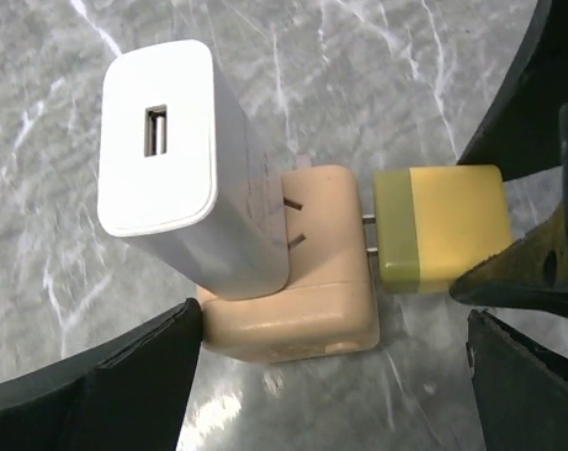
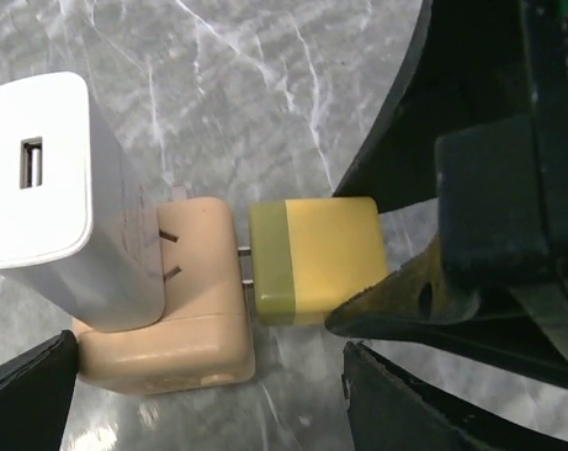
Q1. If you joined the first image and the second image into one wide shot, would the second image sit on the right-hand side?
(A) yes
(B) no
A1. A

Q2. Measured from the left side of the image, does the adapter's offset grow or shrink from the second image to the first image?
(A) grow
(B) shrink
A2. A

